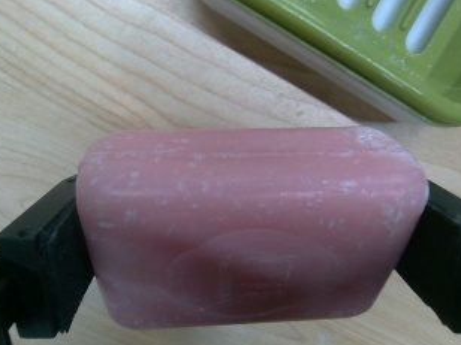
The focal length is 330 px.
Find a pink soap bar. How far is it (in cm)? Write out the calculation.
Location: (247, 224)
Endpoints: (83, 231), (414, 223)
Size in pixels = √((414 − 83)² + (231 − 223)²) = 331 px
Real size ≈ 6.8 cm
Distance = focal length × real size ÷ size in pixels = 330 × 6.8 ÷ 331 = 6.8 cm
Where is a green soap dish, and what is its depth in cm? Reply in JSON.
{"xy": [433, 56], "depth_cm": 12.6}
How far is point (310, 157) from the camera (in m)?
0.07
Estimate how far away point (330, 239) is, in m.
0.07
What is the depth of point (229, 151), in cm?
6.6
